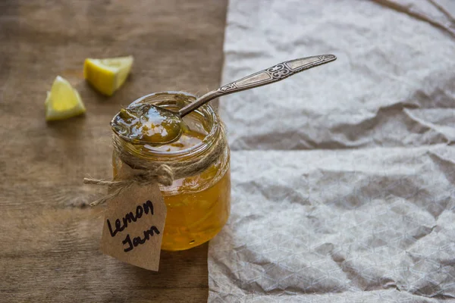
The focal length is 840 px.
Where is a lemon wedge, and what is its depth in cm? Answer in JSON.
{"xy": [107, 73], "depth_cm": 61.1}
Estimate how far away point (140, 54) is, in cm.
66.0
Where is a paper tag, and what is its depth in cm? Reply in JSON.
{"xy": [135, 226], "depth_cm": 46.9}
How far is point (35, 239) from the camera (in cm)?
50.9
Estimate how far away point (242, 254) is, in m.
0.50
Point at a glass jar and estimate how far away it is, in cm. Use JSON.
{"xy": [189, 192], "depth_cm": 47.3}
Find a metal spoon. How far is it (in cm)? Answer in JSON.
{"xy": [239, 86], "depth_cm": 47.9}
